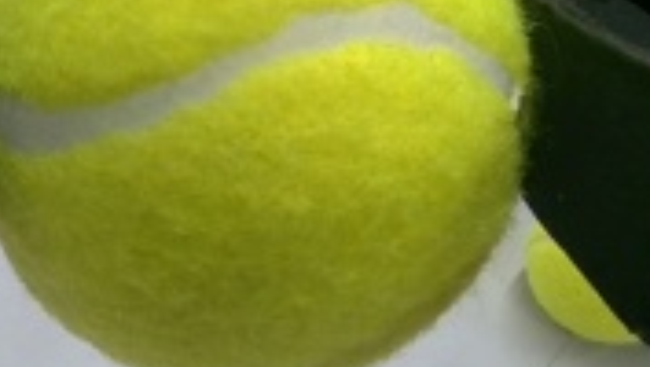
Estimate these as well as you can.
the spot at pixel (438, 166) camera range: 0.069 m.
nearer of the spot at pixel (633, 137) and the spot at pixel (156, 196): The spot at pixel (156, 196).
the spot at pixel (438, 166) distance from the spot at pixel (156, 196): 0.024 m.
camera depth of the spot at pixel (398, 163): 0.067 m.
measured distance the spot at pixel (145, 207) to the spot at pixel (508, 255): 0.366 m.
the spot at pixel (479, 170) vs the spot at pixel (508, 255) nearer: The spot at pixel (479, 170).
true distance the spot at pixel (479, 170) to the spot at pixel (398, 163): 0.010 m.
